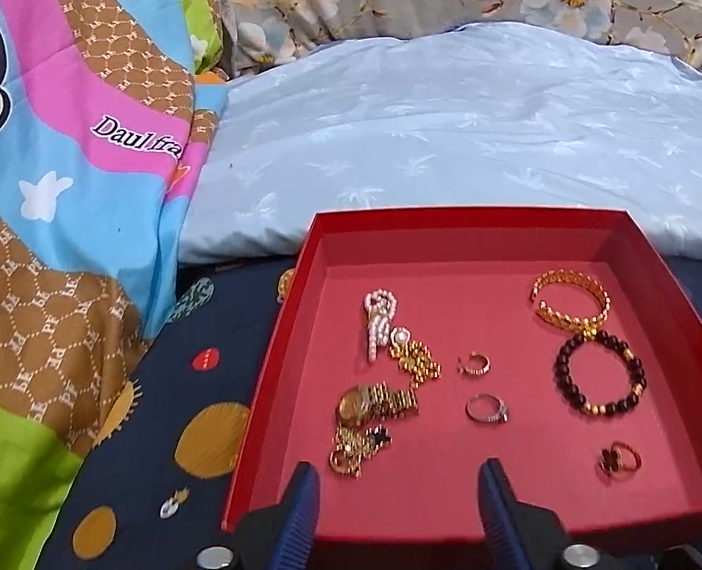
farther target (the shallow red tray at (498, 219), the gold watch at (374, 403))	the shallow red tray
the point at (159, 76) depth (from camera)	51.5 centimetres
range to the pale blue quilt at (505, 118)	51.3 centimetres
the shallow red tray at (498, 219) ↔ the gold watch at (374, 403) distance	17.0 centimetres
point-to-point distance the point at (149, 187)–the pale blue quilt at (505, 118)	40.9 centimetres
